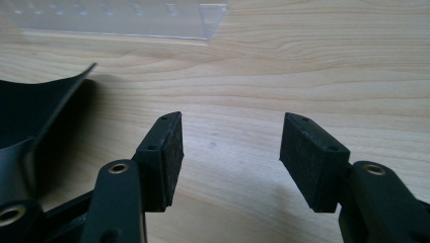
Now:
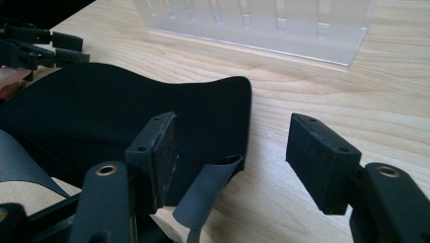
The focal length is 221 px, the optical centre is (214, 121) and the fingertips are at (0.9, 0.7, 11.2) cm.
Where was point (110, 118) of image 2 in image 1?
out of view
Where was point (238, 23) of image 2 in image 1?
[100, 11]
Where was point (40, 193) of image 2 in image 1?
out of view
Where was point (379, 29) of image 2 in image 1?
[237, 4]
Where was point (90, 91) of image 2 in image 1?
out of view
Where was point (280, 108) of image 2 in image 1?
[142, 89]
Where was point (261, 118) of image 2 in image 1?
[123, 103]
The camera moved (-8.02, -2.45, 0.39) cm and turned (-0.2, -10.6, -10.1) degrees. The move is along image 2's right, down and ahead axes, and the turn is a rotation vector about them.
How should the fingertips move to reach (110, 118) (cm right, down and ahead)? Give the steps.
Match in image 1: out of view, so can't triangulate
Estimated depth ≈ 22.9 cm
Right of the camera ≈ -10.9 cm
Down from the camera ≈ -0.2 cm
From the fingertips = (right, down, depth) - fingertips = (-10.9, -0.2, 22.9) - (0.9, 0.7, 11.2) = (-11.8, -0.9, 11.7) cm
Would closing now pinch that exact spot? no
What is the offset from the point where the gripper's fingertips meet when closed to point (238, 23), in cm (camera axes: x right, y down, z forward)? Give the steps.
Match in image 1: (100, 11)
Lens distortion: small
Corrected for the turn = (100, 11) rotated by (0.2, 10.6, 10.1) degrees = (167, 4)
Disparity in x = 167 - 238 = -71 px
Pixels from centre = 167 - 214 = -47 px
Depth = (focal length × move right - pixels from centre × move ahead) / disparity = (221 × (-8.02) - (-47) × 0.39) / (-71) = (-1772.42 - (-18.33)) / (-71) = -1754.09 / (-71) = 24.7 cm
Right of the camera = (x - centre x) × depth / focal length = (238 - 214) × 24.7 / 221 = 2.7 cm
Down from the camera = (y - centre y) × depth / focal length = (23 - 121) × 24.7 / 221 = -11.0 cm
From the fingertips = (right, down, depth) - fingertips = (2.7, -11.0, 24.7) - (0.9, 0.7, 11.2) = (1.8, -11.7, 13.5) cm
Would closing now pinch that exact spot? no
